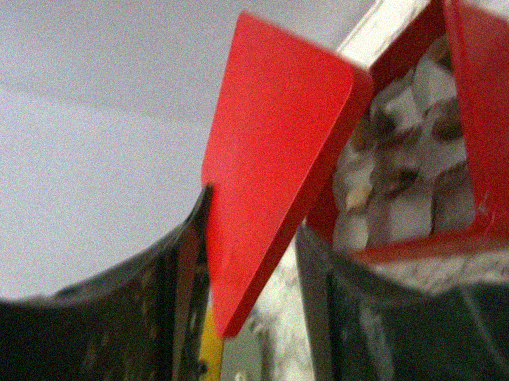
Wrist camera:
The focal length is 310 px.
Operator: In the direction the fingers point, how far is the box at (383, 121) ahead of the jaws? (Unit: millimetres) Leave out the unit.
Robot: 218
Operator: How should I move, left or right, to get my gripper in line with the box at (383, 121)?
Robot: right
